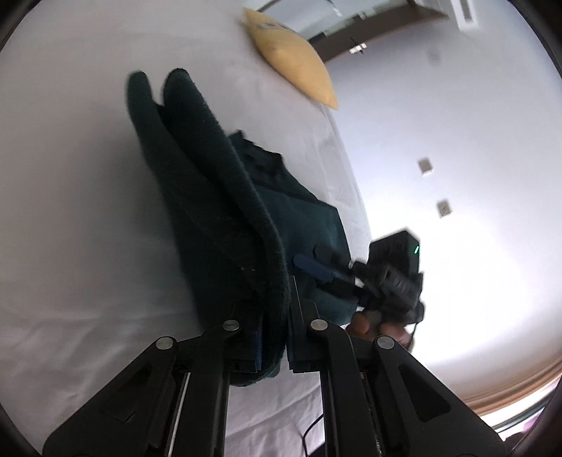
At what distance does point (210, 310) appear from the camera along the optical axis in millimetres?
184

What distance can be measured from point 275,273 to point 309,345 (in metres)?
0.035

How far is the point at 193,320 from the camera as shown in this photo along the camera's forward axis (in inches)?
6.88

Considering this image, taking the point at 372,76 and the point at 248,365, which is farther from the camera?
the point at 372,76

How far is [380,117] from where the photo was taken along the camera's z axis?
163.0 cm

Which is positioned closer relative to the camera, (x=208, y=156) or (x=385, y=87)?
(x=208, y=156)

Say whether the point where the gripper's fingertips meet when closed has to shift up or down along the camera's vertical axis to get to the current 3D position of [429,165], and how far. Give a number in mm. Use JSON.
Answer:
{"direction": "up", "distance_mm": 529}

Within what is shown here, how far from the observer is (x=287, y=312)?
8.9cm

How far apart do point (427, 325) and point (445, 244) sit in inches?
26.23

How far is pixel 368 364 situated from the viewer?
2.37 inches

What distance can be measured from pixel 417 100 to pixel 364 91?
55.3cm

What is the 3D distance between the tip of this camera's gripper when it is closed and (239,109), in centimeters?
29.2

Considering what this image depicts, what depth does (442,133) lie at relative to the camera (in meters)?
1.274

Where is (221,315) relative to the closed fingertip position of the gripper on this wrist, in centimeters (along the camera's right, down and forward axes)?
(-5.0, 4.6, 5.6)

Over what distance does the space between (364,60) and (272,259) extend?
8.631ft

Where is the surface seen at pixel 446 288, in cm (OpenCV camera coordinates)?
(131.1, 46.4, 124.6)

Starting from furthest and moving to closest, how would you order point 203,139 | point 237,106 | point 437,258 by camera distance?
1. point 437,258
2. point 237,106
3. point 203,139

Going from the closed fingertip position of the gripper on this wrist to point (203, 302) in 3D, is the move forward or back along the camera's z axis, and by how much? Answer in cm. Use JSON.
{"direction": "forward", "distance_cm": 5.3}

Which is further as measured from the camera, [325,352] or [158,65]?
[158,65]

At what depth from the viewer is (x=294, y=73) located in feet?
1.694

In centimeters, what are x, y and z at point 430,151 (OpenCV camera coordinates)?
(124.5, -61.1, 135.3)

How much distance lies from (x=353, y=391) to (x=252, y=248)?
7.3cm

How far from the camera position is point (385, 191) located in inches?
62.97

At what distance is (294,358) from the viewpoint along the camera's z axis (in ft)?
0.212

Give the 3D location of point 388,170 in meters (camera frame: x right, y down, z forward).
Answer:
(0.931, -0.473, 1.587)

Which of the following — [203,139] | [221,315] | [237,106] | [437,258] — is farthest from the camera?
[437,258]

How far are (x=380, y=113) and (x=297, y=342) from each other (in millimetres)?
2121
